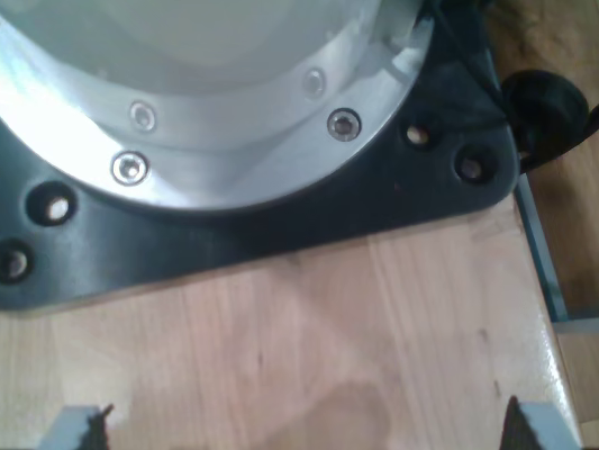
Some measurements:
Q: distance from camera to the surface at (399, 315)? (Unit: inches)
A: Close to 7.3 inches.
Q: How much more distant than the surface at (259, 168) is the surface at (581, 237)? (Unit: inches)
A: By about 29.1 inches.
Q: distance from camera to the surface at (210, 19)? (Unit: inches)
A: Close to 3.4 inches.
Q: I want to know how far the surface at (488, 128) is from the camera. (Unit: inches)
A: 7.4 inches or so.
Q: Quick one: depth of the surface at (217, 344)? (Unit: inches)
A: Around 7.2 inches.
